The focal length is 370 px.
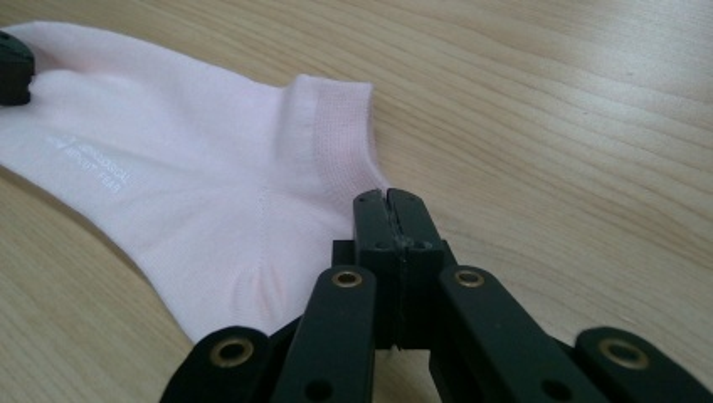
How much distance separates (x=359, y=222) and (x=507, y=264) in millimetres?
53

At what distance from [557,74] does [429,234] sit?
112mm

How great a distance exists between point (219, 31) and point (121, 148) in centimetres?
8.2

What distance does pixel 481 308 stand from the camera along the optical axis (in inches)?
2.46

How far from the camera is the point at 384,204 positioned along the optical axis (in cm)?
9.1

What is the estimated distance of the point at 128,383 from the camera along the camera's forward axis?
0.323 feet

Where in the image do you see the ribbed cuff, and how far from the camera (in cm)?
[340,126], 12.1 cm

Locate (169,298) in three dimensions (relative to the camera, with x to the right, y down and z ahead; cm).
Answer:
(-5.6, 2.9, 10.9)

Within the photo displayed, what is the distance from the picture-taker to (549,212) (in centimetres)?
11.7

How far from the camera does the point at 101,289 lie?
113mm

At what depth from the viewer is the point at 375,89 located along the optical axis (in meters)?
0.149

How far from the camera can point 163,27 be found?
179mm

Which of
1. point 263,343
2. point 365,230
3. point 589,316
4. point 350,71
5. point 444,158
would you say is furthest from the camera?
point 350,71

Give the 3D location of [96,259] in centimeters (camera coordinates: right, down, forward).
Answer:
(-8.4, 1.9, 11.8)

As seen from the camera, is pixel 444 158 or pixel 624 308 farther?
pixel 444 158

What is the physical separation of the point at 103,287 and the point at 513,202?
0.437ft

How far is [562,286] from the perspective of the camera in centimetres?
10.5

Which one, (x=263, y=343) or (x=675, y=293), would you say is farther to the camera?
(x=675, y=293)
